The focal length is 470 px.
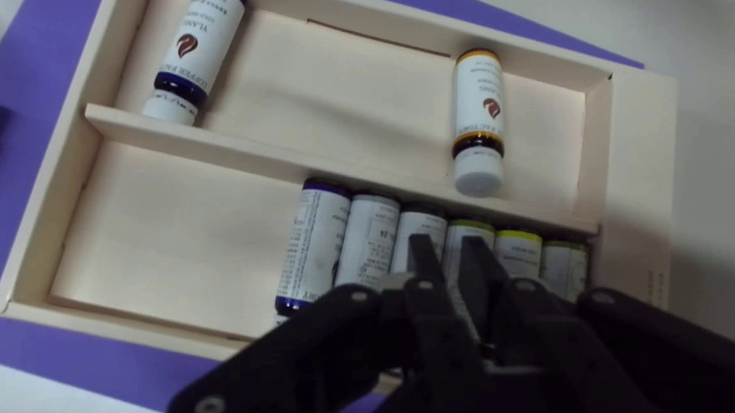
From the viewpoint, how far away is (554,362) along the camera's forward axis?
0.301 ft

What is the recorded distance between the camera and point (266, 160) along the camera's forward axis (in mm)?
213

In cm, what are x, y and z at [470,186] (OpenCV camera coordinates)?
(4.8, -0.9, 21.8)

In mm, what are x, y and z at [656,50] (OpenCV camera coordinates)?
(176, -95, 288)

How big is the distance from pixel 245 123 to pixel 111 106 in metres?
0.06

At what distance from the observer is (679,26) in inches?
11.60

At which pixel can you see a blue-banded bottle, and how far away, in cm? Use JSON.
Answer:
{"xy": [193, 46], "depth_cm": 21.6}

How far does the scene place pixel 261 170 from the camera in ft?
0.74

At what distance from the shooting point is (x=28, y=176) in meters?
0.22

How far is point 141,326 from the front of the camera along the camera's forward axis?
196 mm

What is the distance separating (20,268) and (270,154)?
0.356ft

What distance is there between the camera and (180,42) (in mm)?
216

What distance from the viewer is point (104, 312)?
8.19 inches

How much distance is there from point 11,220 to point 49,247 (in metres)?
0.03

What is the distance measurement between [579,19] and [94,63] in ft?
0.87

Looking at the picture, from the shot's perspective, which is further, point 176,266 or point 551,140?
point 551,140

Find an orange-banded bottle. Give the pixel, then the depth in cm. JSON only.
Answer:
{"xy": [479, 100], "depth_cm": 22.3}

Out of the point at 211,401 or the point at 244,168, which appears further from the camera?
the point at 244,168

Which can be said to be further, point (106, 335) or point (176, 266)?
point (176, 266)
